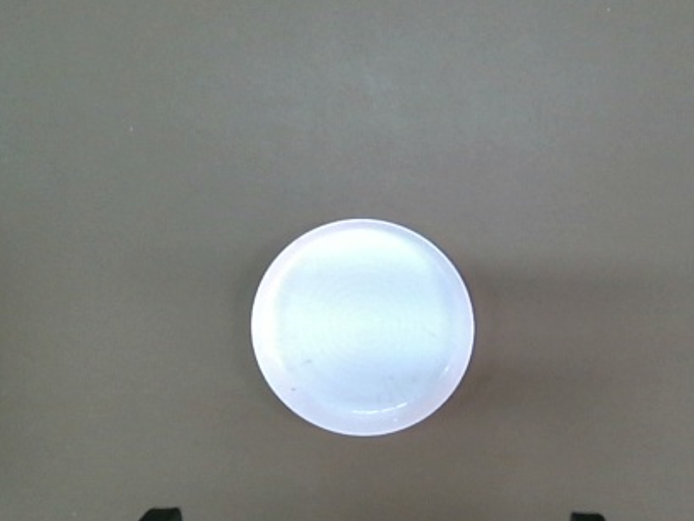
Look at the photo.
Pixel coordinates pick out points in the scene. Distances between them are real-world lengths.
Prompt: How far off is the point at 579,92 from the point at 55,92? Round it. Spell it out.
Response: Forty-three centimetres

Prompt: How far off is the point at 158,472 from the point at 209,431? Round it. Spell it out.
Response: Six centimetres

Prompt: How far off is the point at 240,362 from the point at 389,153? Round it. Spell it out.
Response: Twenty-two centimetres

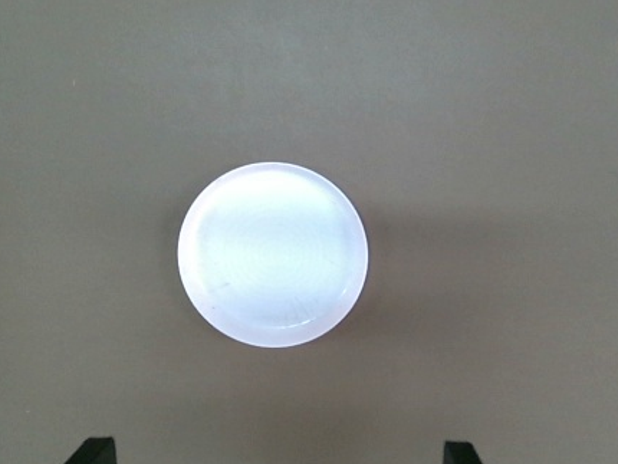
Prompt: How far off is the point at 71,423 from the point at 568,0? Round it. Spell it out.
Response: Sixty-six centimetres

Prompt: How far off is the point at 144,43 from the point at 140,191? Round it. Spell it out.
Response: Fourteen centimetres

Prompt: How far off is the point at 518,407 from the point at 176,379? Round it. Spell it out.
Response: Thirty-seven centimetres

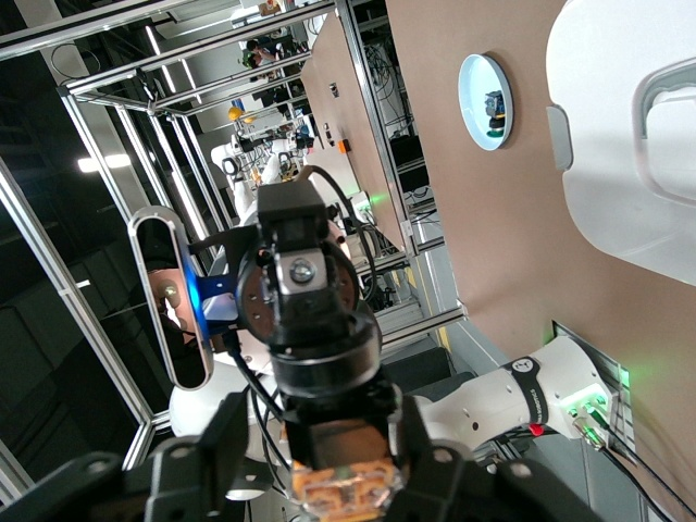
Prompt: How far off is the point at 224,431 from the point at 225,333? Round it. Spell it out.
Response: Fifteen centimetres

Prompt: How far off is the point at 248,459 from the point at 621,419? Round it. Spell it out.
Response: Sixty-five centimetres

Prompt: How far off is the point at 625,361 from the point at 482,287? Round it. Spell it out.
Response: Fifty-four centimetres

